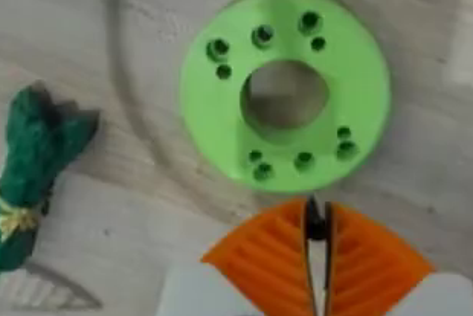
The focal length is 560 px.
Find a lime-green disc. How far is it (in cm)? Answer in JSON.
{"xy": [286, 25], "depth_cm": 21.8}
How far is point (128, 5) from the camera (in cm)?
23.4
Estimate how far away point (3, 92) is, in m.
0.253
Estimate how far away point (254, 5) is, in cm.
21.5
